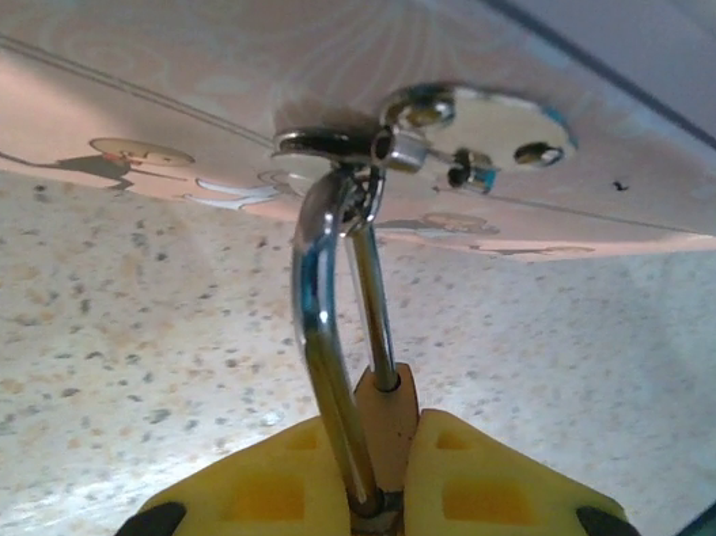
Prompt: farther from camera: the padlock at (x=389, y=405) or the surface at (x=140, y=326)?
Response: The surface at (x=140, y=326).

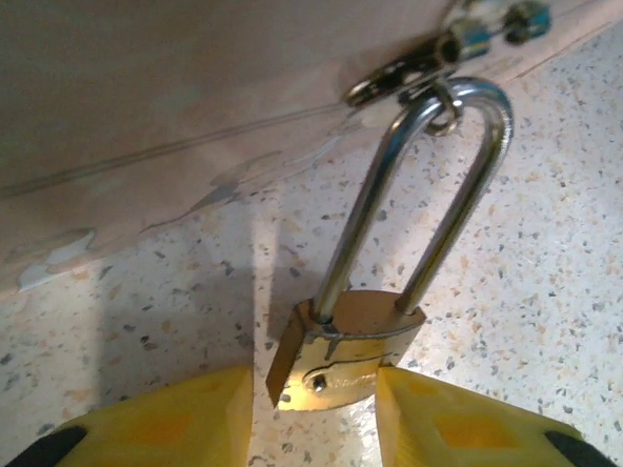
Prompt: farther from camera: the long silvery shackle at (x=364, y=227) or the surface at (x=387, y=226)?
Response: The surface at (x=387, y=226).

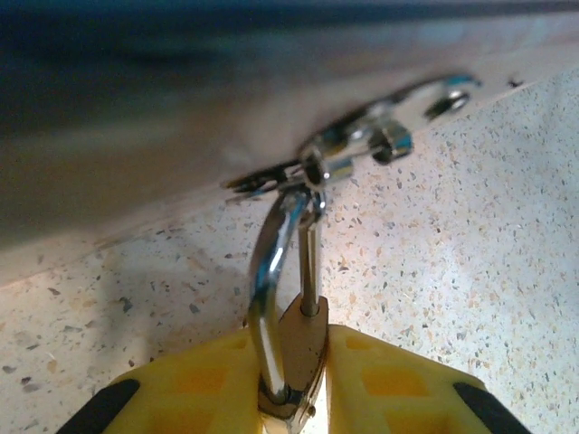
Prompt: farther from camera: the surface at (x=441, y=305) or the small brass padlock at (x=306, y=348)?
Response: The surface at (x=441, y=305).

